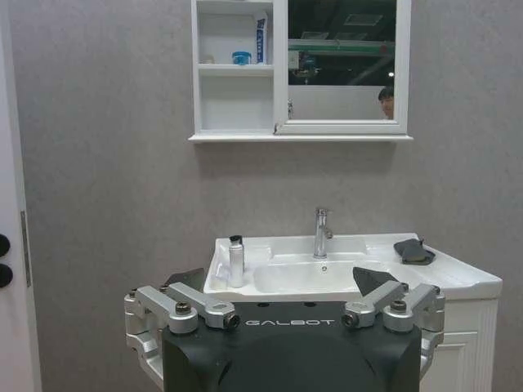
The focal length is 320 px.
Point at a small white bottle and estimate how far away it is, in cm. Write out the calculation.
Location: (237, 252)
Edges: (236, 235), (236, 287)
Size in the image = 287 - 235 = 52 px
Real size ≈ 13.5 cm
Distance = focal length · real size / size in the image = 320 · 13.5 / 52 = 83.1 cm
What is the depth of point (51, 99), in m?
0.947
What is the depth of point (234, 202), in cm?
109.4
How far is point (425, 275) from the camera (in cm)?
86.7
